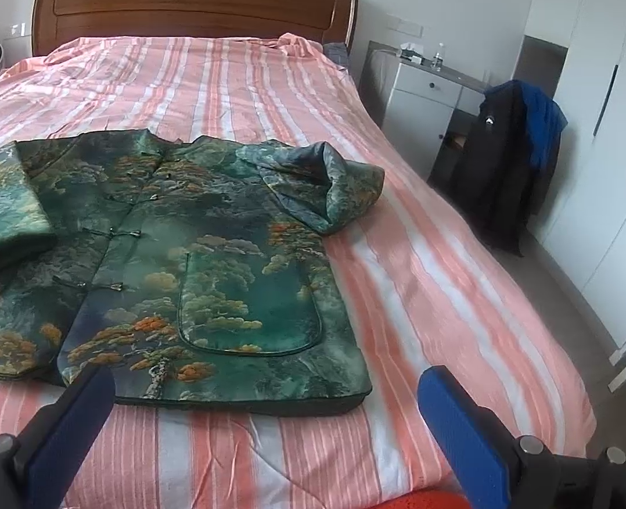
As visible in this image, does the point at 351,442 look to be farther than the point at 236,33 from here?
No

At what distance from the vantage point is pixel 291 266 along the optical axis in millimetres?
435

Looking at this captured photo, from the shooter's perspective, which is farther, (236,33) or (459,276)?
(236,33)

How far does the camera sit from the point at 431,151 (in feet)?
6.037

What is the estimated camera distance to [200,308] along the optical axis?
0.349 meters

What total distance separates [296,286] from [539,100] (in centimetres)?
178.4

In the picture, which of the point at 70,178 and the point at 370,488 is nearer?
the point at 370,488

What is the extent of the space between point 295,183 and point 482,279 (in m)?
0.351

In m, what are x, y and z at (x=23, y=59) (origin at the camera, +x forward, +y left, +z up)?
(1.303, 1.592, 1.165)

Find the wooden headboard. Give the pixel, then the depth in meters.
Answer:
[195, 9], 1.522 meters

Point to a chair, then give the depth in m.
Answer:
(509, 154), 1.568 m

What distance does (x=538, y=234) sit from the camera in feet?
6.815

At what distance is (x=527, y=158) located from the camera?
1562 millimetres

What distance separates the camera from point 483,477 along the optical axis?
0.072 metres

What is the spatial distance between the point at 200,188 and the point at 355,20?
1751mm

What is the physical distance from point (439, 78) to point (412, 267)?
4.921 feet

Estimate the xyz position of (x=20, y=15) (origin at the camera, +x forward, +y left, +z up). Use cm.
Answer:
(127.3, 174.8, 156.6)

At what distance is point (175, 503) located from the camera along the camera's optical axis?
0.752ft

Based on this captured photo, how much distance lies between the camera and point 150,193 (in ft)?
1.642
